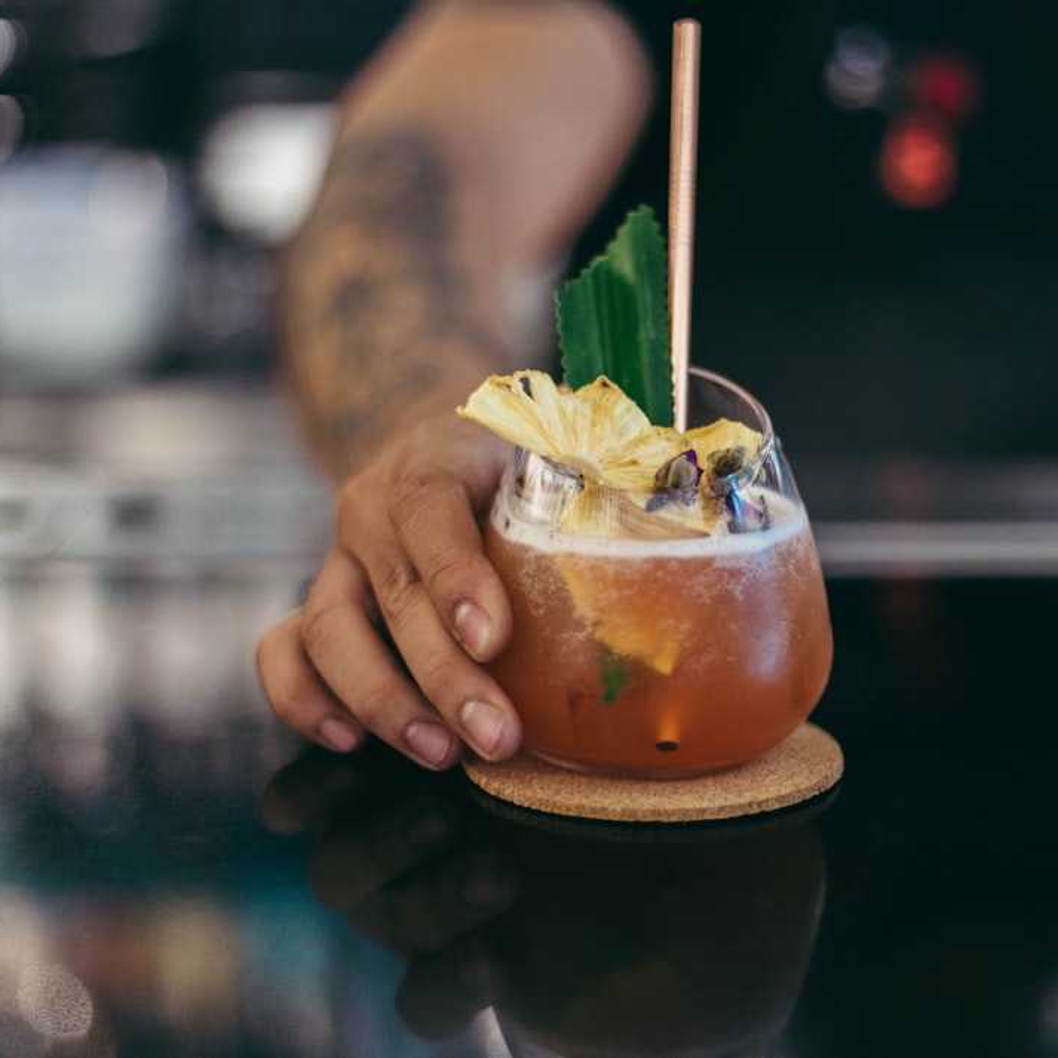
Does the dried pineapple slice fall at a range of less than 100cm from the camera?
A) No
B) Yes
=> B
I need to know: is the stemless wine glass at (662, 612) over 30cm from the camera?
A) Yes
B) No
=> A
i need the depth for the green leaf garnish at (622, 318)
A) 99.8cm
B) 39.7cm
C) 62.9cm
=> C
